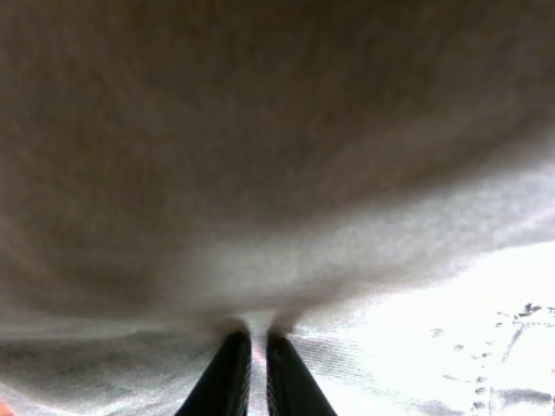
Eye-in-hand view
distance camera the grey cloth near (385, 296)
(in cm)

Roughly 9.9 cm.

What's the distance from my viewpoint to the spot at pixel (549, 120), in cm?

It's about 7.8 cm away.

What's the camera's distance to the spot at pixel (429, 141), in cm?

Its depth is about 7.6 cm.

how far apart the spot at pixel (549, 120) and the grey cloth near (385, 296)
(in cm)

Roughly 5.0 cm in a straight line.

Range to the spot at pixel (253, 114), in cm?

Estimated at 6.8 cm.

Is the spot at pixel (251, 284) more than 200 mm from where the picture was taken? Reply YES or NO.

NO

